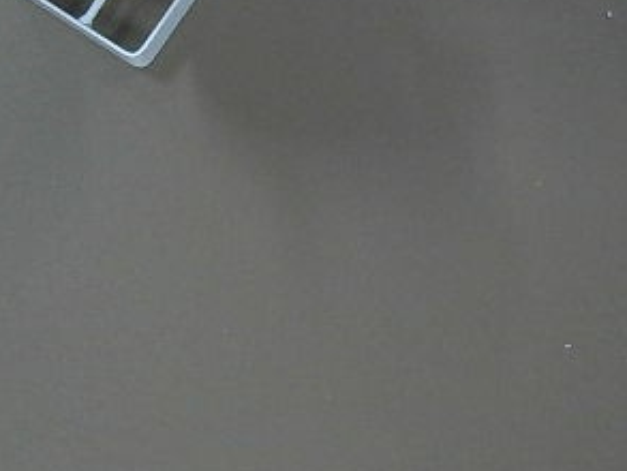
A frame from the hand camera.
Is the spot at column 570, row 266 more than 700 millimeters from where the picture was taken? Answer yes or no. No
Is the spot at column 546, row 409 more than 800 millimeters from where the picture was taken? Answer yes or no. No
Is the spot at column 120, row 170 more than 900 millimeters from where the picture was taken? Answer yes or no. No
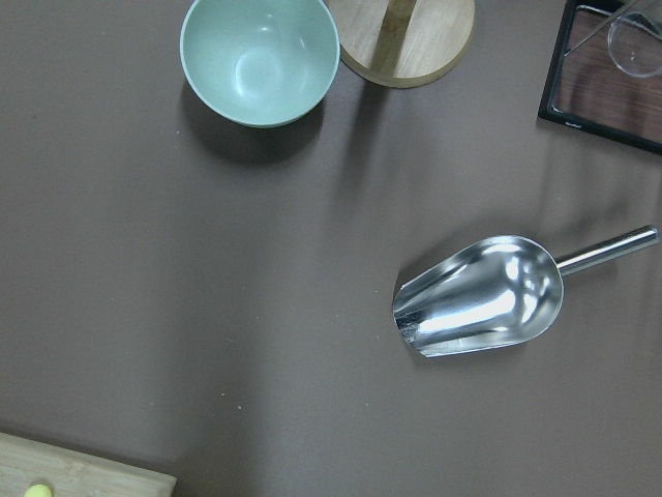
Is the spot at column 170, row 60 more than 300 millimeters from where the picture was taken? Answer yes or no. Yes
Is the spot at column 581, row 407 more than 270 millimeters from where the picture was taken? Answer yes or no. Yes
Is the spot at column 187, row 27 more than 600 millimeters from where the picture was taken? Answer yes or no. No
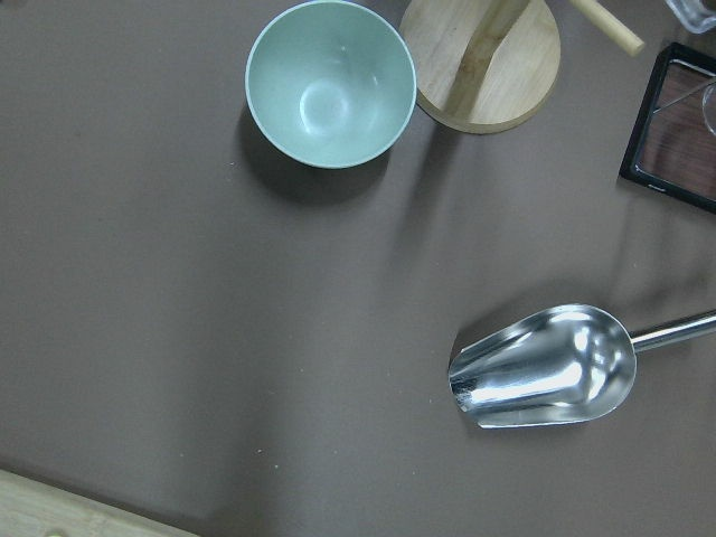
Is the spot at column 435, row 67 more than 250 millimeters from where the picture was taken? Answer yes or no. Yes
Is the spot at column 303, row 495 more than 190 millimeters from where the picture was taken? Answer yes or no. Yes
Is the spot at column 184, row 110 more than 600 millimeters from where the picture was taken? Answer yes or no. No
